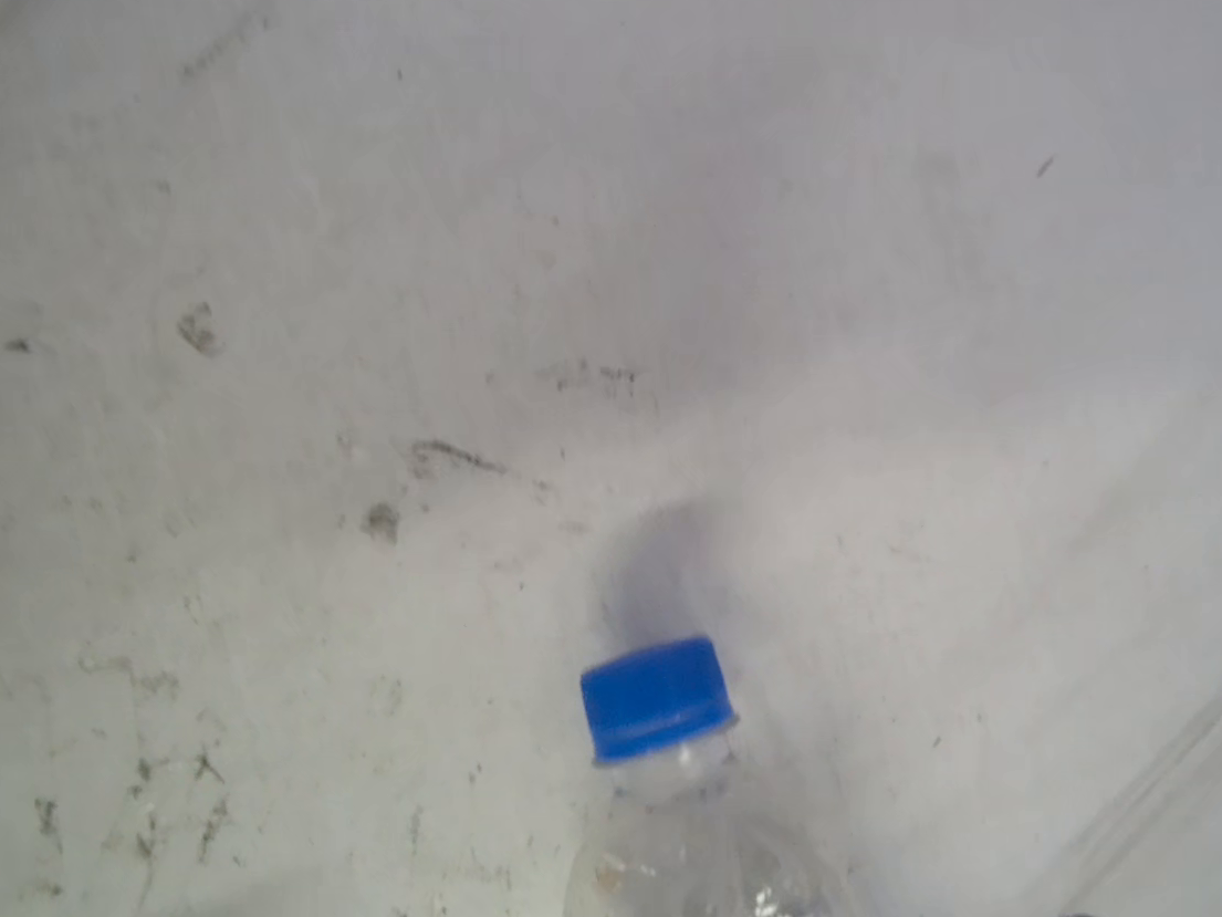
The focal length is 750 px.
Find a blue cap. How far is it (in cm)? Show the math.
Pixel: (658, 694)
Opposite edges: (588, 719), (722, 677)
Size in the image = √((722 − 588)² + (719 − 677)²) = 140 px
True size ≈ 2.8 cm
Distance from the camera = focal length × true size / size in the image = 750 × 2.8 / 140 = 15.0 cm
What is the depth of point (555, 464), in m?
0.177
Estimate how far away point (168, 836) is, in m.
0.169
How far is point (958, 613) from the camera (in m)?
0.188
